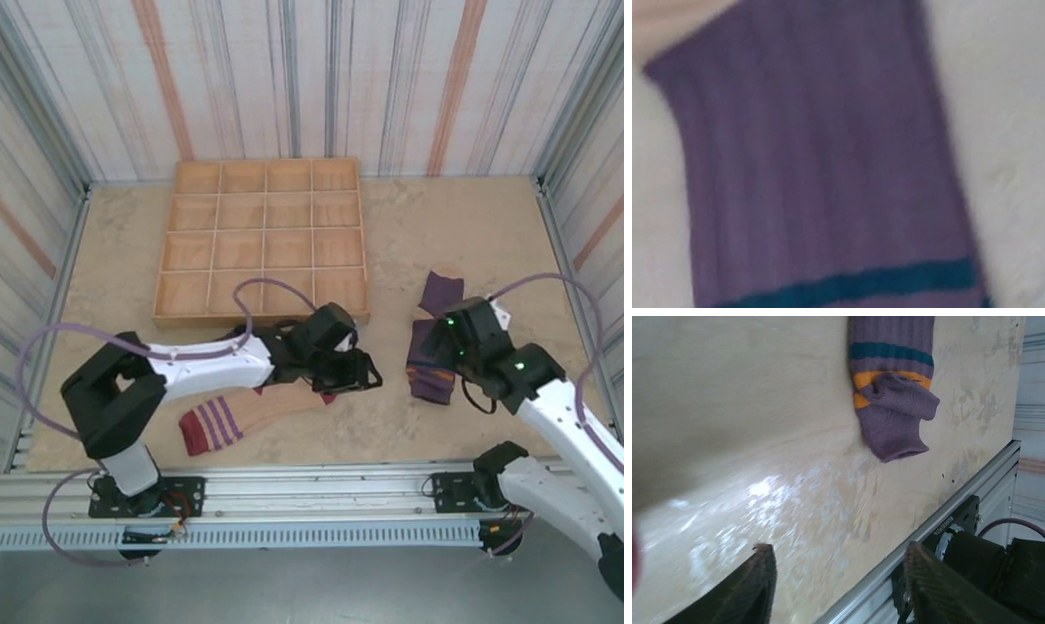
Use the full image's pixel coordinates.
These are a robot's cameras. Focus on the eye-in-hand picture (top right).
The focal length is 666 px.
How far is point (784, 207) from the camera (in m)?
0.22
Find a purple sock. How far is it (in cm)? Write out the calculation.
Location: (821, 189)
Endpoints: (690, 206), (951, 147)
Size in the image = sqrt((951 - 690)**2 + (206 - 147)**2) = 268 px
Real size ~ 9.1 cm
Depth = focal length * real size / size in the image = 666 * 9.1 / 268 = 22.6 cm
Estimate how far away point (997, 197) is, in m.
0.21
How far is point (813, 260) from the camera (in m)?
0.22
